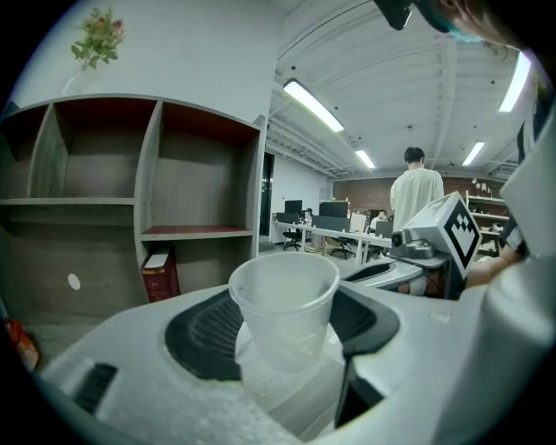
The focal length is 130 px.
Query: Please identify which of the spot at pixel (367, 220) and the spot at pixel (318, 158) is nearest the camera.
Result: spot at pixel (367, 220)
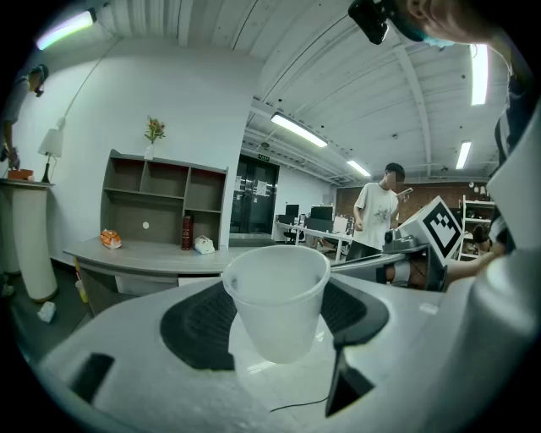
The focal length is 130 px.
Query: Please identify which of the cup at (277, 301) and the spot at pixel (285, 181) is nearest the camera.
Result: cup at (277, 301)
